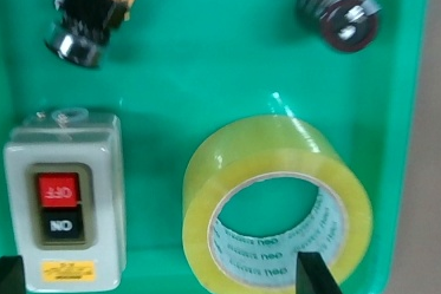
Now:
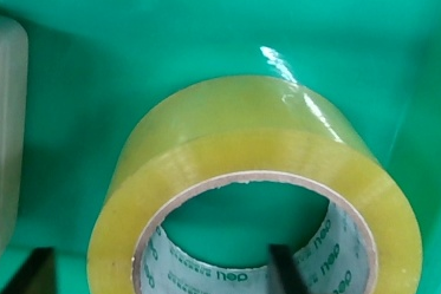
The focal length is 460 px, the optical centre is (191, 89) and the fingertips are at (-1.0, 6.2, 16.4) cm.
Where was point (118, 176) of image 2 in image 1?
[189, 192]
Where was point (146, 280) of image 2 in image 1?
[216, 249]
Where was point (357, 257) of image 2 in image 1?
[336, 212]
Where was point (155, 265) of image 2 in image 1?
[219, 240]
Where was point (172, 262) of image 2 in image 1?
[228, 238]
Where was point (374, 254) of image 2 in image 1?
[343, 207]
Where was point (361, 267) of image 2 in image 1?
[339, 217]
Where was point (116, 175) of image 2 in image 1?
[186, 191]
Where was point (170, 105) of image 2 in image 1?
[210, 143]
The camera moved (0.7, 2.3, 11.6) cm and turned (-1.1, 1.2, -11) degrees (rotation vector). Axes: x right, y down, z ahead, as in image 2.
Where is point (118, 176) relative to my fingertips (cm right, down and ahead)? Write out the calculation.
Same point in image 1: (189, 192)
Lens distortion: small
Without the rotation = (189, 192) rotated by (1.1, -1.2, 11) degrees = (161, 180)
Parallax in x = 161 - 118 = 43 px
Pixels from centre = 161 - 191 = -30 px
Depth = (focal length * move right - pixels from centre * move ahead) / parallax = (460 * 0.7 - (-30) * 11.6) / 43 = (322 - (-348)) / 43 = 670 / 43 = 15.6 cm
Right of the camera = (x - centre x) * depth / focal length = (118 - 191) * 15.6 / 460 = -2.5 cm
Down from the camera = (y - centre y) * depth / focal length = (176 - 89) * 15.6 / 460 = 3.0 cm
Offset = (right, down, depth) - fingertips = (-2.5, 3.0, 15.6) - (-1.0, 6.2, 16.4) = (-1.5, -3.2, -0.8) cm
Is that point where the fingertips would close? no
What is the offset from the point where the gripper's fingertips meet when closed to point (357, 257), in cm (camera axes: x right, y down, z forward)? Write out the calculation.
Same point in image 1: (336, 212)
Lens distortion: small
Without the rotation = (336, 212) rotated by (1.1, -1.2, 11) degrees = (300, 226)
Parallax in x = 300 - 357 = -57 px
Pixels from centre = 300 - 191 = 109 px
Depth = (focal length * move right - pixels from centre * move ahead) / parallax = (460 * 0.7 - 109 * 11.6) / (-57) = (322 - 1264.4) / (-57) = -942.4 / (-57) = 16.5 cm
Right of the camera = (x - centre x) * depth / focal length = (357 - 191) * 16.5 / 460 = 6.0 cm
Down from the camera = (y - centre y) * depth / focal length = (257 - 89) * 16.5 / 460 = 6.0 cm
Offset = (right, down, depth) - fingertips = (6.0, 6.0, 16.5) - (-1.0, 6.2, 16.4) = (7.0, -0.2, 0.1) cm
Is that point where the fingertips would close? no
